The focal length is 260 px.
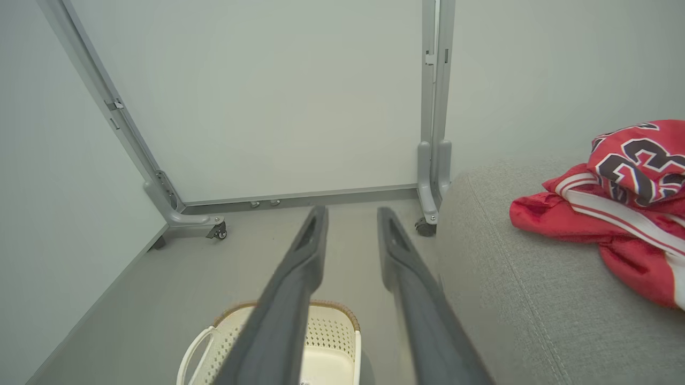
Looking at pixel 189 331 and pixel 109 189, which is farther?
pixel 109 189

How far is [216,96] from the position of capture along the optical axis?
0.807m

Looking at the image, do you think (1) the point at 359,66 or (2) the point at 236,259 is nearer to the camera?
(1) the point at 359,66

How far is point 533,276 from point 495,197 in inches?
5.89

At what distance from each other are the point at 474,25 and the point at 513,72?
0.570 ft

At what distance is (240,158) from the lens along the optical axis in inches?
36.34

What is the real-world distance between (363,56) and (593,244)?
653mm

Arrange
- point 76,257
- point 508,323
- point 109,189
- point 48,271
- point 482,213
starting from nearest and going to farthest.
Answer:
point 508,323, point 482,213, point 48,271, point 76,257, point 109,189

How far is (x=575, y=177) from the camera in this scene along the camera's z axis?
29.6 cm

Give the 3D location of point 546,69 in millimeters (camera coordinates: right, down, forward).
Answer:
(560, -333, 694)

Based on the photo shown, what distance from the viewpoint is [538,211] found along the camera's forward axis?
32.3cm

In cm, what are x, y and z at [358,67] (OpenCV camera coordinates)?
(4.9, -34.9, 73.7)

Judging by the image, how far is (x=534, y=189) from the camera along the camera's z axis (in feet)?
1.268

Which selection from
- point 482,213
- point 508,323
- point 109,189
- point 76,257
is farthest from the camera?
point 109,189

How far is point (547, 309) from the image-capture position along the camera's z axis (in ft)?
0.850

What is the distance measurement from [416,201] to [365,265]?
33.5 centimetres

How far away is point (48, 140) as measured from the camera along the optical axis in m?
0.594

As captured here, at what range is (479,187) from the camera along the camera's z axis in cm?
44.6

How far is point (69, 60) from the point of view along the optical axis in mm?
646

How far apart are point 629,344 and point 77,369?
106.0 centimetres

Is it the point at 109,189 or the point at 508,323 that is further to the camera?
the point at 109,189

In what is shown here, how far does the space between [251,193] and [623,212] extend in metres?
0.983

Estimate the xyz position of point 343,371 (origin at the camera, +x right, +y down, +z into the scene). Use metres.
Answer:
(0.004, 0.369, 0.529)
